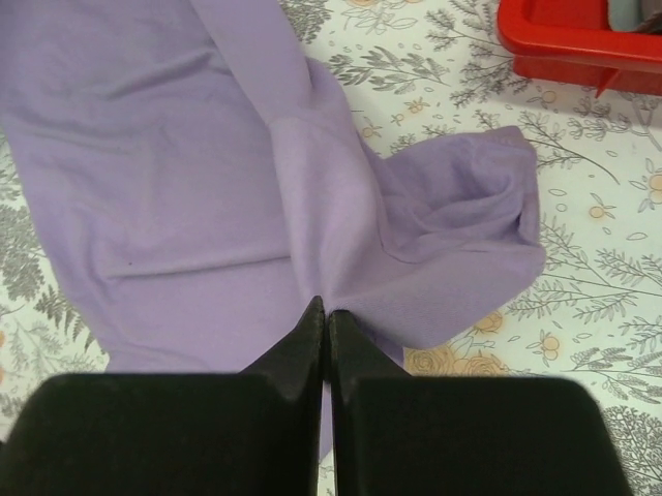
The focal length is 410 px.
Depth estimate for the spot at (257, 54), please. Measure in inches. Number only.
12.7
What distance separates the spot at (4, 155) from the camera? Measure in inches. Number only.
17.7
Can you tell how far the spot at (138, 470) is from the camera? Measure in inches. Number only.
1.2
Which sits further from the lens, the spot at (28, 141) or the spot at (485, 366)?
spot at (28, 141)
How far is the spot at (402, 38) to the spot at (485, 366)? Measure in inches. Number only.
10.4
Which is closer to the camera if you compare the spot at (402, 38) and the spot at (124, 20)?
spot at (402, 38)
